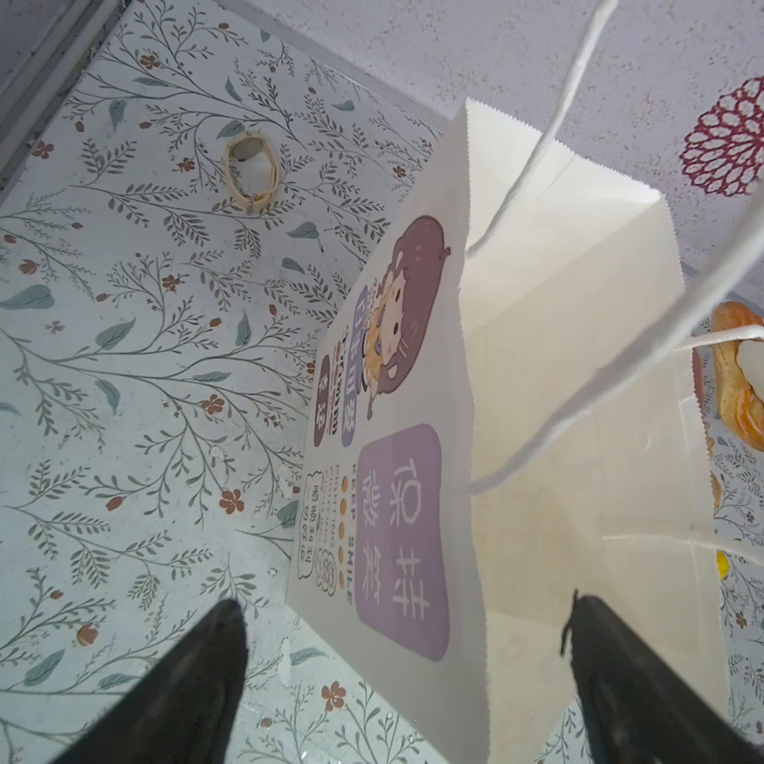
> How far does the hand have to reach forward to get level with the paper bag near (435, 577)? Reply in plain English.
The forward distance from the fingertips along the approach axis to the paper bag is 3.2 centimeters.
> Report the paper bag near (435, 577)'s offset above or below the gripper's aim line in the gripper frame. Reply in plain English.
The up/down offset of the paper bag near (435, 577) from the tool axis, in the gripper's frame, is 2.4 centimeters down.
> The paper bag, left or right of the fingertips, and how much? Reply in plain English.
For the fingers to line up with the paper bag, the hand should shift 0.8 centimeters right.
